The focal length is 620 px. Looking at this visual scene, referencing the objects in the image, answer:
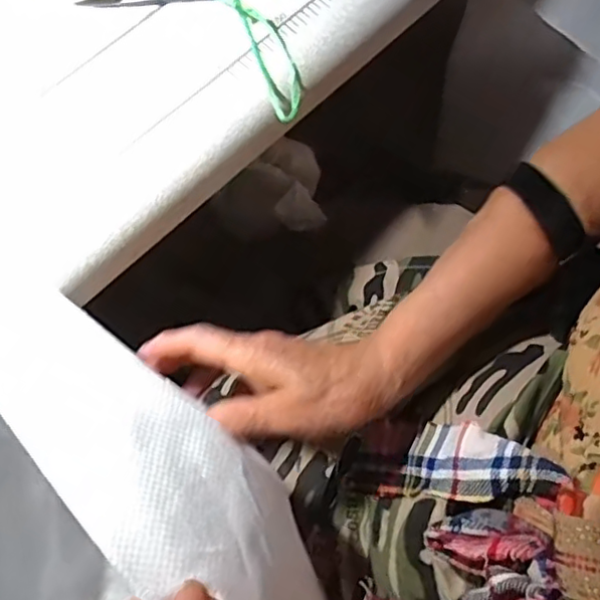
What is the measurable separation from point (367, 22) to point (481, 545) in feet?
1.066

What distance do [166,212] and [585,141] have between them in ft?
0.830

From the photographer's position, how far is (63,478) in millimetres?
281

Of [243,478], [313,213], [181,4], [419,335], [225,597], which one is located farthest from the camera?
[313,213]

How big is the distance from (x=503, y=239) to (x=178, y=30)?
0.248m

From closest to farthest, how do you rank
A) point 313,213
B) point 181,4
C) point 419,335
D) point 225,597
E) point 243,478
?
point 225,597 → point 243,478 → point 419,335 → point 181,4 → point 313,213

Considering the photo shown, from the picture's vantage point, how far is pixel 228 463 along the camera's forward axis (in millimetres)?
318

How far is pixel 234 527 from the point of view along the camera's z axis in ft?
0.964

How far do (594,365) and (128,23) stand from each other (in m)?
0.356

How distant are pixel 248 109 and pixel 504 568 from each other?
0.973 ft

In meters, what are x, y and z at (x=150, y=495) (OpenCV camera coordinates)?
(-0.062, 0.083, 0.284)

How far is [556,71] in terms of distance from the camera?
24.82 inches

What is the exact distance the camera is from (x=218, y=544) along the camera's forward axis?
0.283 meters

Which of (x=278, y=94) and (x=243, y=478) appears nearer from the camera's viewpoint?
(x=243, y=478)

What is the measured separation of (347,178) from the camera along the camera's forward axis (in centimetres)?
105.7

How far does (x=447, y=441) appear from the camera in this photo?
359mm

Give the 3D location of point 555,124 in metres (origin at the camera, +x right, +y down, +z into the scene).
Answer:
(0.291, -0.201, 0.670)

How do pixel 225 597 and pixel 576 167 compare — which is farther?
pixel 576 167

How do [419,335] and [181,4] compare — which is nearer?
[419,335]

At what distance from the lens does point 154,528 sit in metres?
0.275

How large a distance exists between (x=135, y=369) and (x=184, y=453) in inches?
2.11

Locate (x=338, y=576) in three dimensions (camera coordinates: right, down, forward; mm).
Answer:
(28, 186, 432)

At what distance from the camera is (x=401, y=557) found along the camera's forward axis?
14.72 inches
